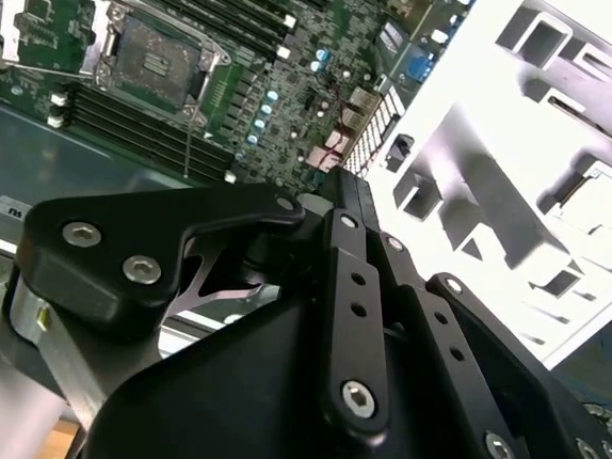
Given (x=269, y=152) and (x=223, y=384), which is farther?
(x=269, y=152)

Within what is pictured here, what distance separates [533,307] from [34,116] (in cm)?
53.5

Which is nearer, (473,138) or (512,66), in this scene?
(512,66)

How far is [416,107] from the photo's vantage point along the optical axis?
0.187 meters

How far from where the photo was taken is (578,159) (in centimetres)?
36.7

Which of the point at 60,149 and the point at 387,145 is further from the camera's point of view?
the point at 60,149

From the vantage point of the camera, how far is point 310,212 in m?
0.130

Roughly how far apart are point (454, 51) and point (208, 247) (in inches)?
5.45

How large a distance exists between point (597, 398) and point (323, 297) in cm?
226.2

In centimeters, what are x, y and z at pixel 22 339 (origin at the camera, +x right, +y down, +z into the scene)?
(-5.6, 2.2, 8.4)

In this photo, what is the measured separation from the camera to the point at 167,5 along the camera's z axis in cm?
30.4

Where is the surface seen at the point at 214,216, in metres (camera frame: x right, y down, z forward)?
(-0.021, -0.003, 0.099)

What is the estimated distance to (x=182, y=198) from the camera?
9.9 centimetres

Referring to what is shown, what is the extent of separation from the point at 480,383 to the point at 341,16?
0.950 feet

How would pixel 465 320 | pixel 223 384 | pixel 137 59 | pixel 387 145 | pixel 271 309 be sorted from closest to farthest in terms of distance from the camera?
pixel 223 384 < pixel 271 309 < pixel 465 320 < pixel 387 145 < pixel 137 59

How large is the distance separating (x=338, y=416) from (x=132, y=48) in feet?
1.106

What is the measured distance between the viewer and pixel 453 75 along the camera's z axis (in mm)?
179

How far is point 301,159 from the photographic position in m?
0.367

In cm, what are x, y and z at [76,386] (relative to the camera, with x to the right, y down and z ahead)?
(-3.9, 2.6, 7.2)

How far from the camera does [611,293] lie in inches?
17.93

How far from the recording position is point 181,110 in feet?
1.128

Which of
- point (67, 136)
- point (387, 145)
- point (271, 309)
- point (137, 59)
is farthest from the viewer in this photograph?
point (67, 136)

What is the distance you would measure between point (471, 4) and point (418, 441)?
6.47 inches
